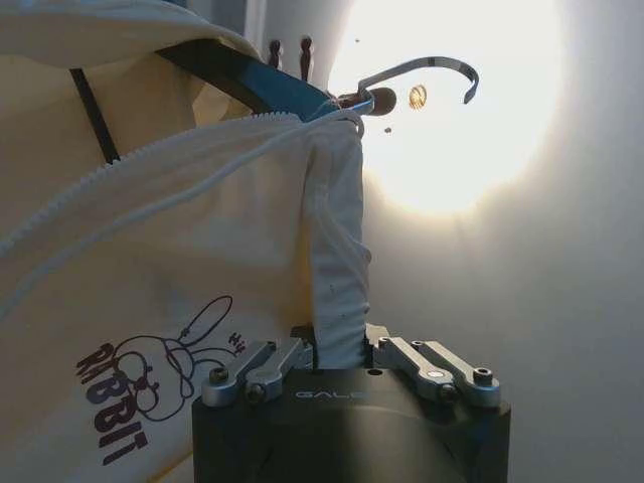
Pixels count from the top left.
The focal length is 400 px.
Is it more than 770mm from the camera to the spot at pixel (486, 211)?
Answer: yep
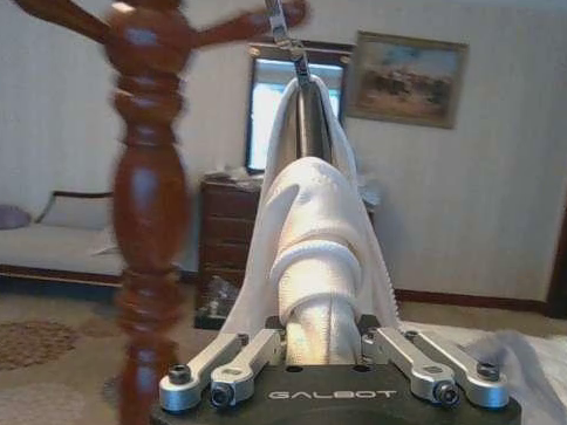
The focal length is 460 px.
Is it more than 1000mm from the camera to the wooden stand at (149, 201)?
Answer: nope
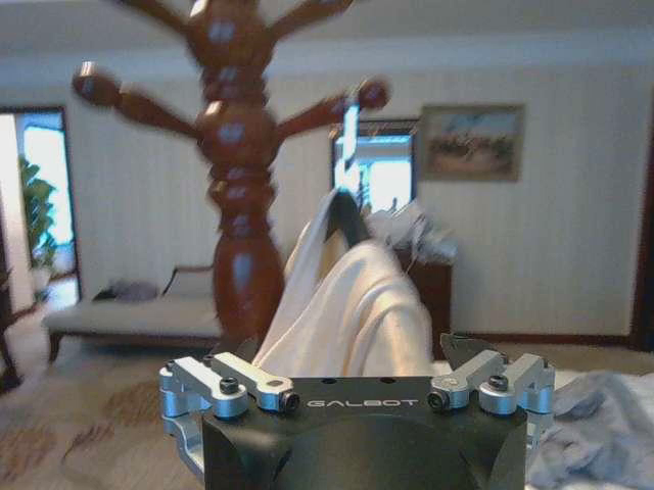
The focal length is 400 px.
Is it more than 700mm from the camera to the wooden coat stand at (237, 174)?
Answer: nope
